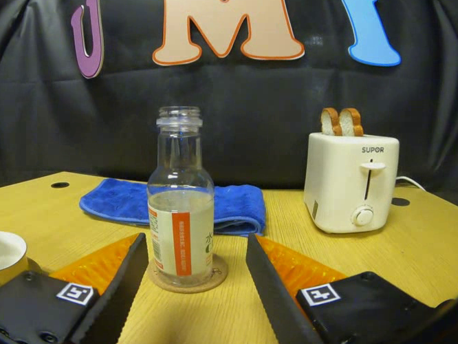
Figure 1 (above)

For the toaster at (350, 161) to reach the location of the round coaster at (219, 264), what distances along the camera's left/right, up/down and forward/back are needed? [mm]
Left 170 millimeters, then down 131 millimeters, then back 19 millimeters.
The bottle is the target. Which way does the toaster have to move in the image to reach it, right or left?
Left.
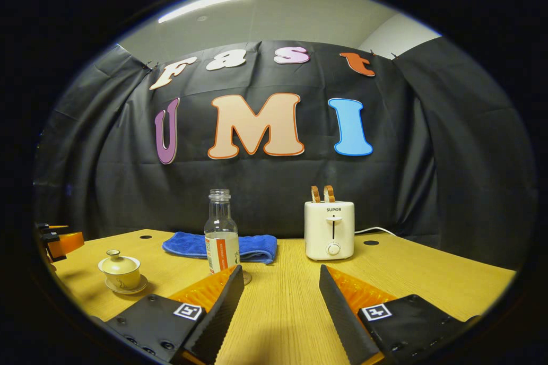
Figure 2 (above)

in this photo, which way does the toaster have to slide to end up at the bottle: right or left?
Left.
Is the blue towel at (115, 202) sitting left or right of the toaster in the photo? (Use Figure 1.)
Left.
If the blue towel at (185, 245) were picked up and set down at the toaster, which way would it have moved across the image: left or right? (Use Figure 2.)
Right.
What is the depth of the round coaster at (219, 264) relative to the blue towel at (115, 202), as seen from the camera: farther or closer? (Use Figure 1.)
Closer.
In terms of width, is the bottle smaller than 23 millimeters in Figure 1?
No.
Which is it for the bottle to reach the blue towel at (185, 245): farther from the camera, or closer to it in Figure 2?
Farther.
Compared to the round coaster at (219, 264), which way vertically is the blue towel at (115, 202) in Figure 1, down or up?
Up.
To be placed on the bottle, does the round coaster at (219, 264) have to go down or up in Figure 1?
Up.
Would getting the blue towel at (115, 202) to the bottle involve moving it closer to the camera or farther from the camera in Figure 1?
Closer.
